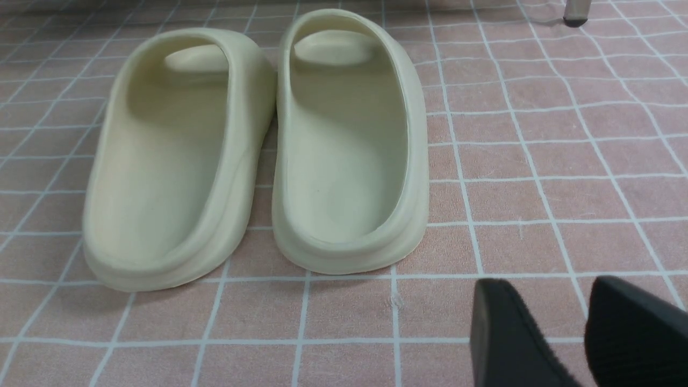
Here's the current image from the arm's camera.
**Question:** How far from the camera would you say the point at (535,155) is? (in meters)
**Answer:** 0.339 meters

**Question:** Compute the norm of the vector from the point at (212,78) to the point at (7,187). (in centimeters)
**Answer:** 18.4 centimeters

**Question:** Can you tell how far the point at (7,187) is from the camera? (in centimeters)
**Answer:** 38.7 centimeters

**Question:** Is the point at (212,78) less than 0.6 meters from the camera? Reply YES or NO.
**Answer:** YES

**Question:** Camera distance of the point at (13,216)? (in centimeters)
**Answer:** 36.0 centimeters

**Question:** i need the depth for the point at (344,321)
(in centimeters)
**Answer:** 25.9 centimeters

